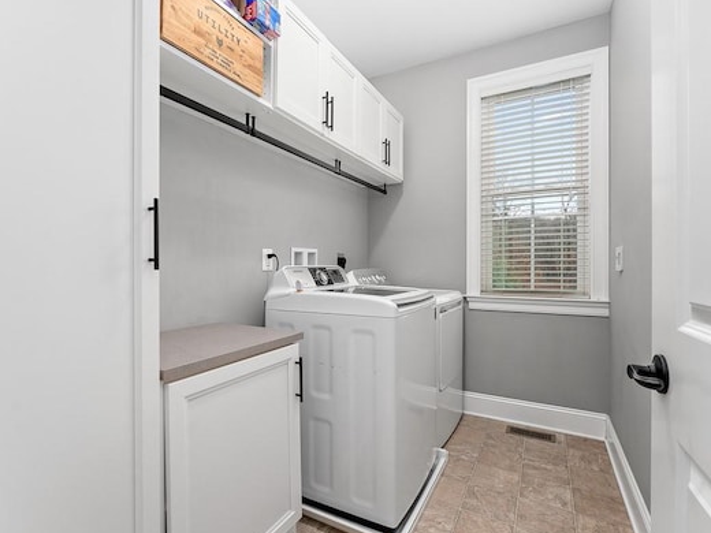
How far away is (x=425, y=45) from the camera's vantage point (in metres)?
2.75

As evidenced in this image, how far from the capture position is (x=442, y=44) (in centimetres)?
274

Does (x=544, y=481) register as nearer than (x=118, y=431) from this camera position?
No

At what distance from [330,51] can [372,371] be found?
168 centimetres

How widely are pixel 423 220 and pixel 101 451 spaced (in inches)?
104

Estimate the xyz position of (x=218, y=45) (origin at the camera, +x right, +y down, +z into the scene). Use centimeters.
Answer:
(-50, -80, 131)

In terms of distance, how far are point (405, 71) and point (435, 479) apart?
2.96 m

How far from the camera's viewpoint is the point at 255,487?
1270 millimetres

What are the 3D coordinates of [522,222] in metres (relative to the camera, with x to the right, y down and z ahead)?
(1.22, -0.33, 2.76)

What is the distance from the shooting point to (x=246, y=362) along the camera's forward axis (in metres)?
1.24

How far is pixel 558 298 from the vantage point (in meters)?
2.62

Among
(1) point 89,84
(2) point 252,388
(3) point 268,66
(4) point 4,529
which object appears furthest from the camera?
(3) point 268,66

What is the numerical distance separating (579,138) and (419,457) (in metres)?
2.30

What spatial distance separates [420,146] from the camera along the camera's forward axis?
3.05 metres

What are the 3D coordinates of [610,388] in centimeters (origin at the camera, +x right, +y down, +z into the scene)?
(163, 78, 245)

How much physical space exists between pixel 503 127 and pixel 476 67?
51 cm

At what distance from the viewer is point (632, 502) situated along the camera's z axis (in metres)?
1.74

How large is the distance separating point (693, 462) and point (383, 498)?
1.30 metres

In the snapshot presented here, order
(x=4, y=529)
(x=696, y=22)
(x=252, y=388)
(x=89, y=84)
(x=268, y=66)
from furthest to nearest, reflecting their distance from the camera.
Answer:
(x=268, y=66) → (x=252, y=388) → (x=89, y=84) → (x=4, y=529) → (x=696, y=22)

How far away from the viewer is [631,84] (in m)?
1.87

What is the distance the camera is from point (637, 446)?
1.72m

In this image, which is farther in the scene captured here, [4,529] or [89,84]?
[89,84]

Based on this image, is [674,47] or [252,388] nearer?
[674,47]
